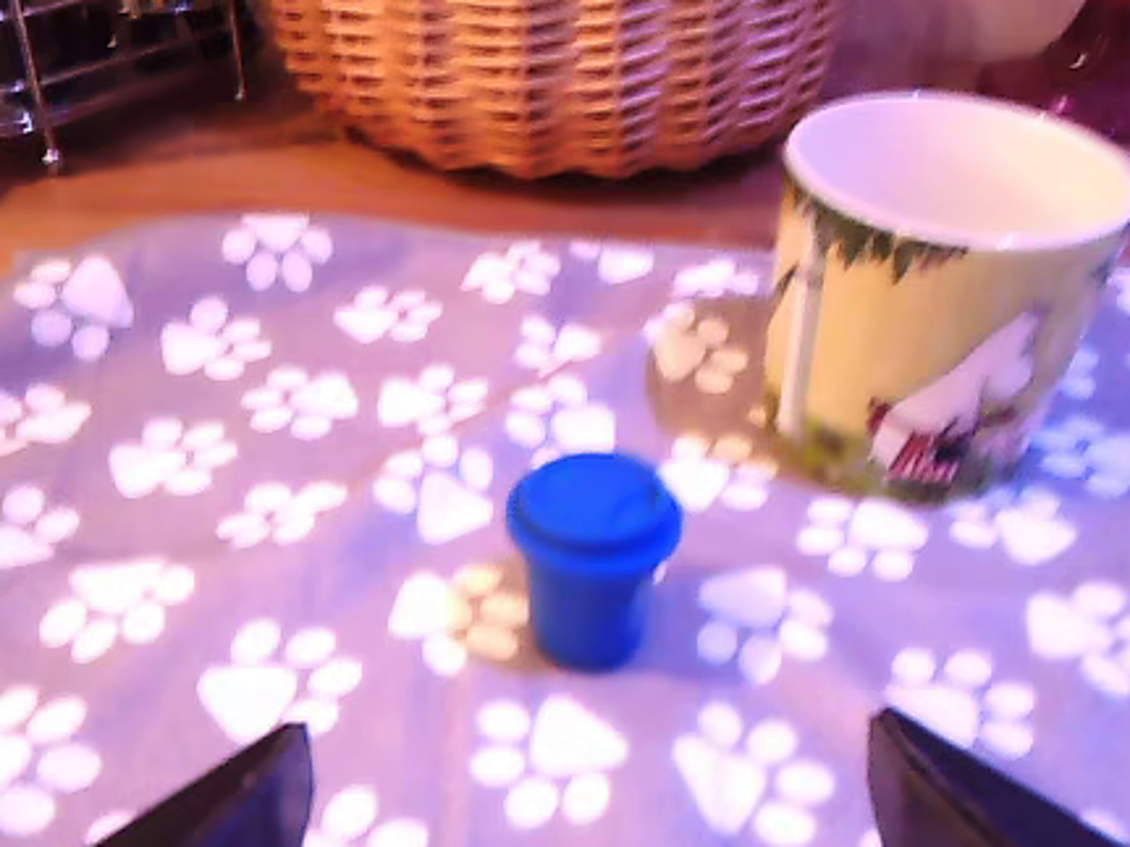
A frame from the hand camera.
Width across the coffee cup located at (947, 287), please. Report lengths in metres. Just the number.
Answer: 0.076
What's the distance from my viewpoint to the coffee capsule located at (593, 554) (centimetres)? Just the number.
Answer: 23.1
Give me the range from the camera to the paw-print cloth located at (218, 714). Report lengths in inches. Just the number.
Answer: 9.6
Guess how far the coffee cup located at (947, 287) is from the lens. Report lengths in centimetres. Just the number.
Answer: 26.0
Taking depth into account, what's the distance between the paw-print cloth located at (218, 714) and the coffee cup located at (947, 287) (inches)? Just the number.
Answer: 7.1
